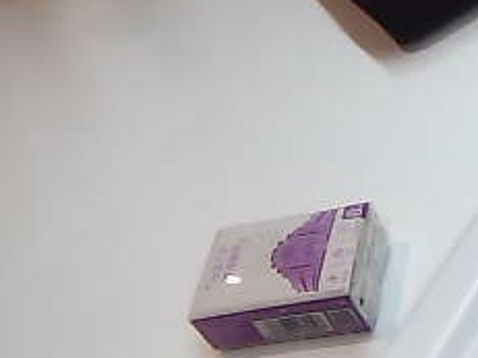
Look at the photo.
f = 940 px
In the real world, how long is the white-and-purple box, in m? 0.081 m
